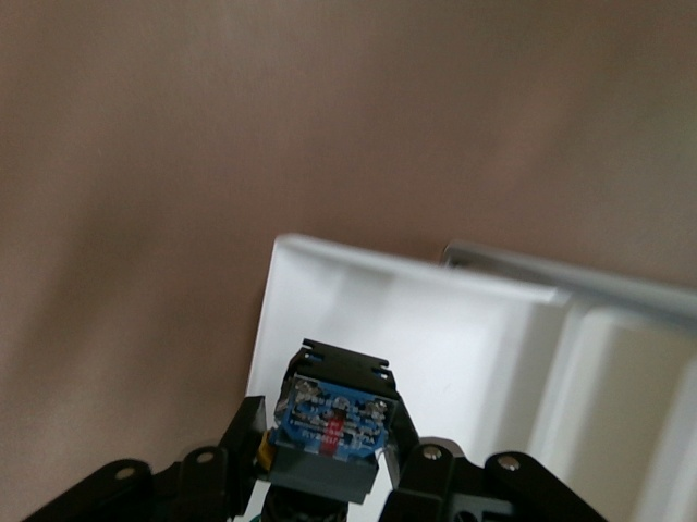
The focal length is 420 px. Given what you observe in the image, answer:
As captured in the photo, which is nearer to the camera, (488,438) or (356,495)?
(356,495)

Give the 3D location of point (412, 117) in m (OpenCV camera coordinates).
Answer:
(0.048, -0.114, 0.330)

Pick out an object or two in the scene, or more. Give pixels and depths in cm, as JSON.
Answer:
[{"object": "button", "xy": [329, 425], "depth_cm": 12.5}]

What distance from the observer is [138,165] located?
29.1cm

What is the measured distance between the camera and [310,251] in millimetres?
314

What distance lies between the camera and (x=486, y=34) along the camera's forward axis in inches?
13.03

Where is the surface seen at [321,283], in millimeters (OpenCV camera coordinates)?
(-22, 15, 313)

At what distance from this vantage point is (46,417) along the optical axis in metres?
0.31

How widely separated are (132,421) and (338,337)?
0.17 meters

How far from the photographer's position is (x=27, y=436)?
1.006ft

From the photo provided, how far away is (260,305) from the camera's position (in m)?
0.33

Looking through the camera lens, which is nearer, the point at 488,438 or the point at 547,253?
the point at 488,438

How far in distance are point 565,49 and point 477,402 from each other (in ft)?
0.98

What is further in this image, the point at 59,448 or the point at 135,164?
the point at 59,448

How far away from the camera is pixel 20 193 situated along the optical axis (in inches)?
10.92

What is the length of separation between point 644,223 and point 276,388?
0.38 metres

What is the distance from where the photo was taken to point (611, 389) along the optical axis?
14.48 inches

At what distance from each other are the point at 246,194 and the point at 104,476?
0.23 metres
